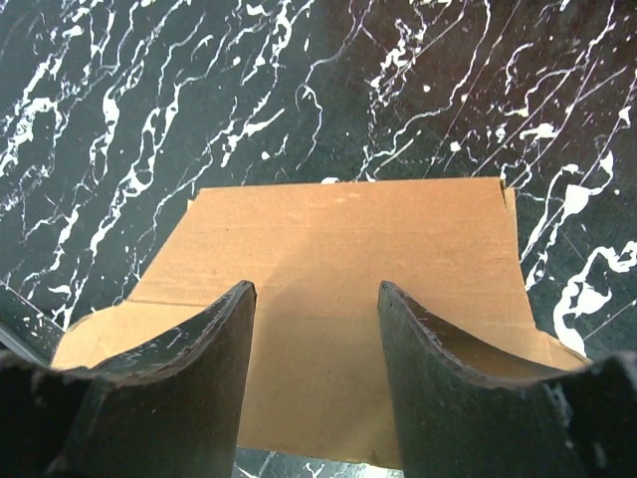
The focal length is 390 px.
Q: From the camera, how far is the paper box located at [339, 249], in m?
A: 0.177 m.
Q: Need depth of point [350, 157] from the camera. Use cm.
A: 27.8 cm.
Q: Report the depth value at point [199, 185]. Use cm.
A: 30.2 cm.
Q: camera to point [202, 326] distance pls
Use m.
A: 0.099 m.
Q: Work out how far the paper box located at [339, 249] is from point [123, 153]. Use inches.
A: 9.6 in.
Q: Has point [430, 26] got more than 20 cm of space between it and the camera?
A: Yes.
